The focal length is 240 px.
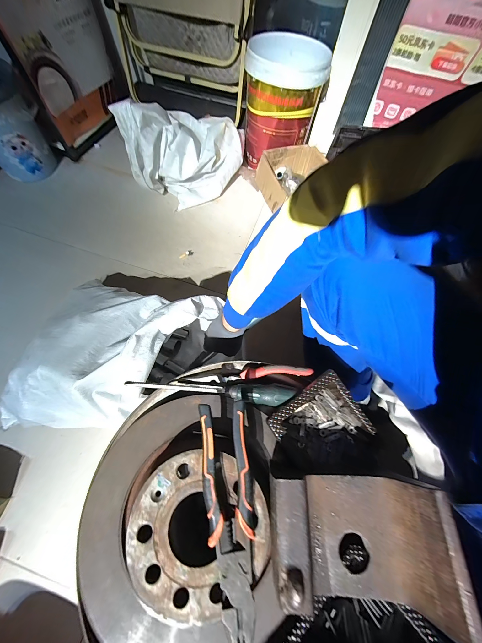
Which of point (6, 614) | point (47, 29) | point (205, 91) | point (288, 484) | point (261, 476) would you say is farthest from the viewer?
point (205, 91)

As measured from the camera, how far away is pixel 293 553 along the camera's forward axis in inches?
8.30

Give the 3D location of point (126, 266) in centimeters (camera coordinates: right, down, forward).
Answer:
(-39.3, -18.3, 80.9)

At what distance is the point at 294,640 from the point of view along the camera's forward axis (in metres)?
0.226

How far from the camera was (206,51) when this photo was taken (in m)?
0.897

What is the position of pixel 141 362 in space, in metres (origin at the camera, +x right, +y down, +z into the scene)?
(-0.184, 0.077, 0.428)

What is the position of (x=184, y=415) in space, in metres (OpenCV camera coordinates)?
(-0.077, 0.130, 0.317)

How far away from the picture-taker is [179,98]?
1132 mm

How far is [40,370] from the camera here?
0.447 metres

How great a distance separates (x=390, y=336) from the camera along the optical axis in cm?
29.4

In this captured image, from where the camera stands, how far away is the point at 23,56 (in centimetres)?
72.0

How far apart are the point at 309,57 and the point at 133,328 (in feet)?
3.653

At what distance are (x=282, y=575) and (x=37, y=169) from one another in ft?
4.291

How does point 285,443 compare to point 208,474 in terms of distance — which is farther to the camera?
point 285,443

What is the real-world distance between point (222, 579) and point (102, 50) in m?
1.522

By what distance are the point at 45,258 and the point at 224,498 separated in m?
0.956

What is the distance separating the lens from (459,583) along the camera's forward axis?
177 millimetres

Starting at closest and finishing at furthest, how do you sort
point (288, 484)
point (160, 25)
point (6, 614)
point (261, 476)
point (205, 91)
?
point (288, 484), point (261, 476), point (6, 614), point (160, 25), point (205, 91)

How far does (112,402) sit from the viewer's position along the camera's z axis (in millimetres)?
470

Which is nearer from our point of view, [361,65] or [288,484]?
[288,484]

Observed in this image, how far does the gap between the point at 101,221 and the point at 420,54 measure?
3.764 feet

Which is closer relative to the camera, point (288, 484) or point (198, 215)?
point (288, 484)

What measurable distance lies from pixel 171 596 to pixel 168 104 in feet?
5.408
